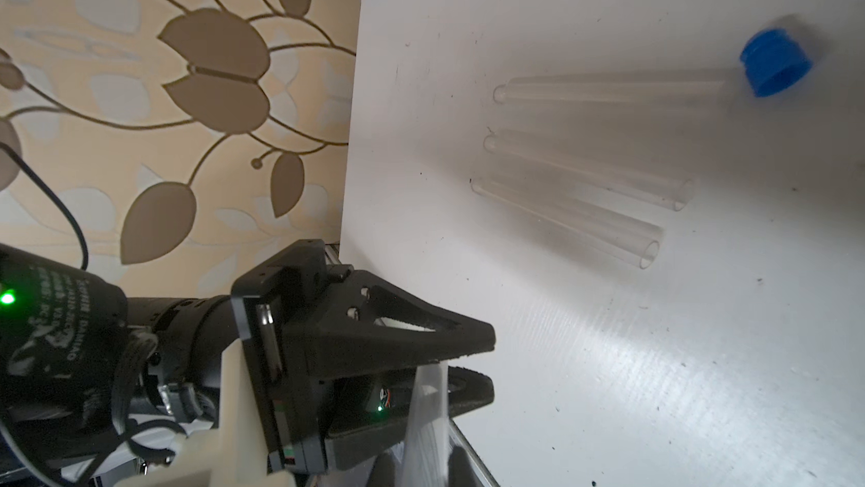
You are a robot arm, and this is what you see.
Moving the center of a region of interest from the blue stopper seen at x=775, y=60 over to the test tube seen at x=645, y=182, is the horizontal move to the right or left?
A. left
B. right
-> A. left
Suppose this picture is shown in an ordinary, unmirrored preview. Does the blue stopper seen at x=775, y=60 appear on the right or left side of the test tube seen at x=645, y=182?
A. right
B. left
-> A. right
